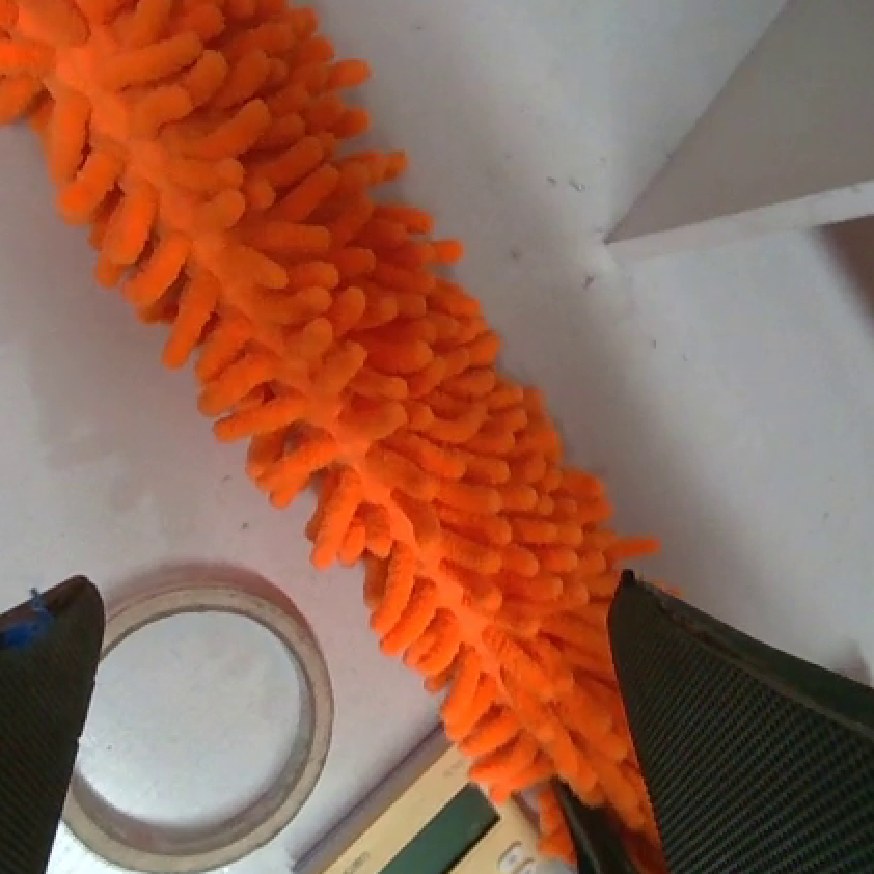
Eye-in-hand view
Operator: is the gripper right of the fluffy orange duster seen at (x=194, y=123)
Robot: yes
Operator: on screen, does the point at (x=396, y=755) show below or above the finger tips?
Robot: The point at (x=396, y=755) appears below the finger tips in the image.
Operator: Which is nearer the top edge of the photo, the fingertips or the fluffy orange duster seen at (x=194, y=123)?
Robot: The fluffy orange duster seen at (x=194, y=123) is nearer the top of the photo than the fingertips.
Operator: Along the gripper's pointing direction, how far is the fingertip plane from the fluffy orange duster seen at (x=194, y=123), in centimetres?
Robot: Roughly 11.9 centimetres ahead of the tips.
